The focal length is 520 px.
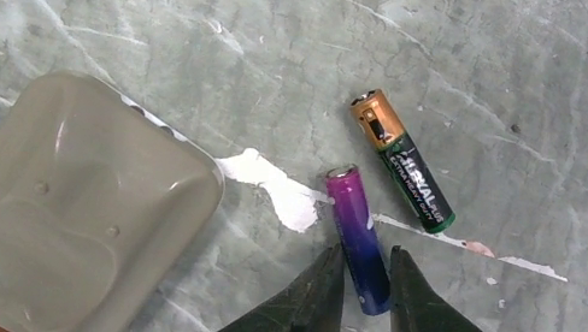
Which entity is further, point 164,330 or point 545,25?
point 164,330

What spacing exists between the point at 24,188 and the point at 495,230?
4.81 inches

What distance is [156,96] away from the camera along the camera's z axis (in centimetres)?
14.2

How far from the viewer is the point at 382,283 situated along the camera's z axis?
0.482 ft

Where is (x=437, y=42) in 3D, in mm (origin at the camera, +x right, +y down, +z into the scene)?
(39, -33, 137)

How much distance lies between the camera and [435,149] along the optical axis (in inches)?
5.67

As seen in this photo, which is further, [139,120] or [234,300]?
[234,300]

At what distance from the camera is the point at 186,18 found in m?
0.137

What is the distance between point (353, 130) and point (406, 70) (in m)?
0.022

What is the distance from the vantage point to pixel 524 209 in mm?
148

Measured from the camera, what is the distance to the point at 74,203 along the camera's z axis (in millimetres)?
128

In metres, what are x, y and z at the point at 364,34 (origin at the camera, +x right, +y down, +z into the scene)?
(0.019, -0.034, 0.137)

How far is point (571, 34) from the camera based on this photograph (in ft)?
0.446

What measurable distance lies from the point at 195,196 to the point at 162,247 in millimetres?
16

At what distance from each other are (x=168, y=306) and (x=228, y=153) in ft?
0.159

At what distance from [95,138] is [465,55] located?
0.308 ft

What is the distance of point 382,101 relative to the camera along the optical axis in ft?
0.439

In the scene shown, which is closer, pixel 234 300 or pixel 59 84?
pixel 59 84

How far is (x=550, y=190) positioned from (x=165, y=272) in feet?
0.365

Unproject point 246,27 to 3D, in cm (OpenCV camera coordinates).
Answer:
(-1.1, -3.5, 13.8)

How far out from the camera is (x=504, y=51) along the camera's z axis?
137 mm
